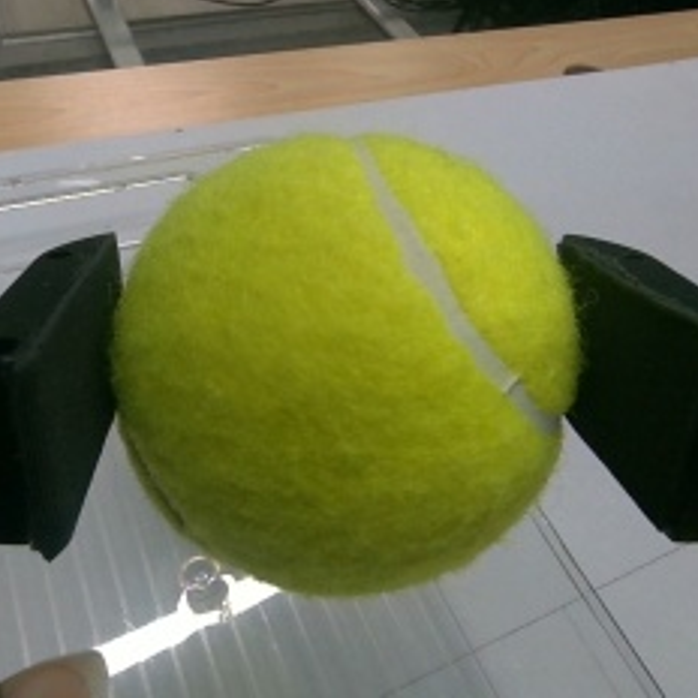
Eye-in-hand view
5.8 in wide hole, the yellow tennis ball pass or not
yes
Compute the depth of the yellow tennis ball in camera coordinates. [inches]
3.1
